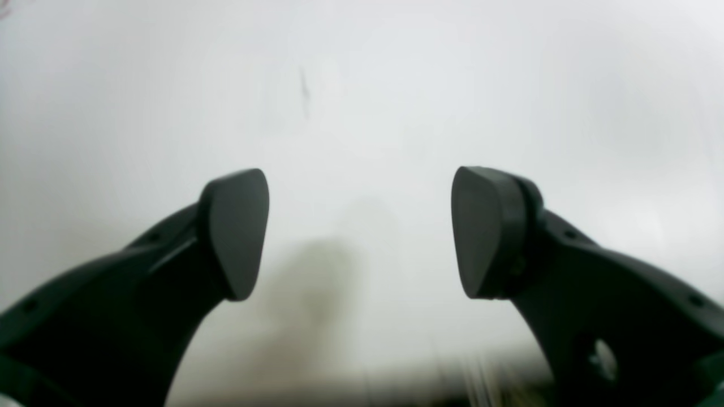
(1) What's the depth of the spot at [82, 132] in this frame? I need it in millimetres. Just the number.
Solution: 186
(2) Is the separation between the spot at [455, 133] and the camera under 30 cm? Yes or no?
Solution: yes
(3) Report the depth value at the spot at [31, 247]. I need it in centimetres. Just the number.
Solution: 16.5
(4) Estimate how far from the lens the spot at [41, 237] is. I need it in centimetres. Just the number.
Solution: 16.7
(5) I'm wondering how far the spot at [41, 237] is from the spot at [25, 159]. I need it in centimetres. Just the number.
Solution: 5.5
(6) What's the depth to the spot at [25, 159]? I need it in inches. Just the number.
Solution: 7.2
